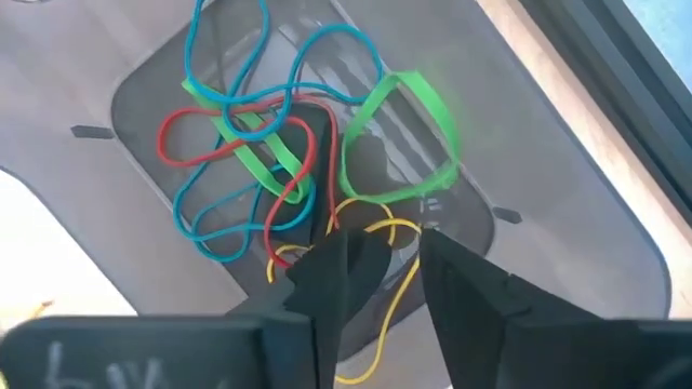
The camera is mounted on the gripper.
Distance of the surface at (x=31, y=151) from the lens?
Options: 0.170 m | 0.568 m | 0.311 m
0.170 m

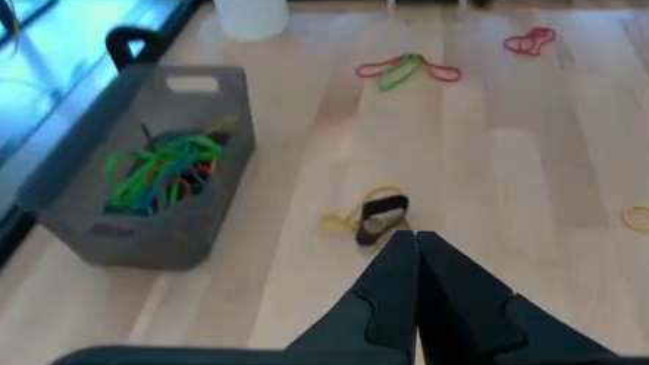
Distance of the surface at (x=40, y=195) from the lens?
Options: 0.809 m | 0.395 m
0.395 m

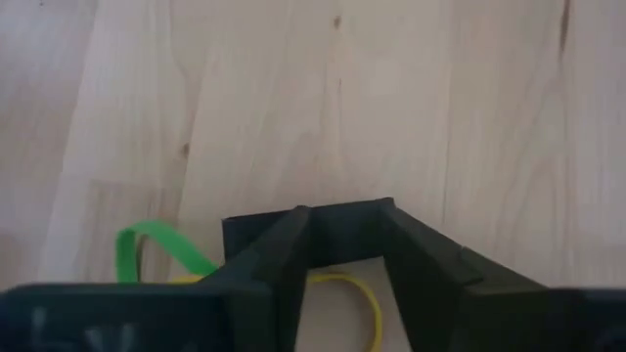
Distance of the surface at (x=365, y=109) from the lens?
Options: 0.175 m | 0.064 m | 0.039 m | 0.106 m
0.106 m

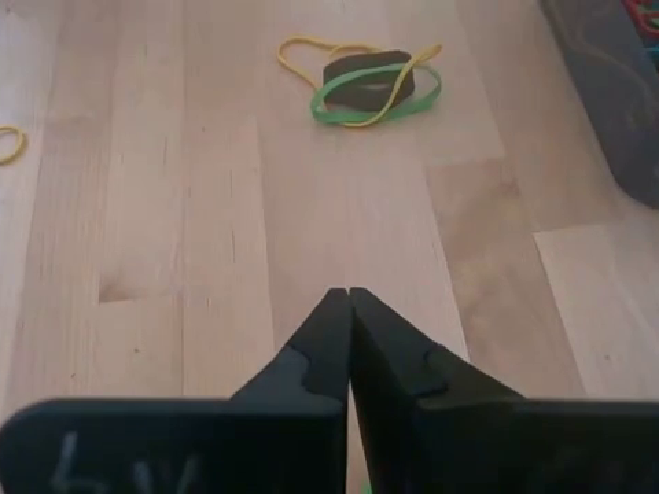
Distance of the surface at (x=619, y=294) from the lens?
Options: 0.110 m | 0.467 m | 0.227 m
0.227 m

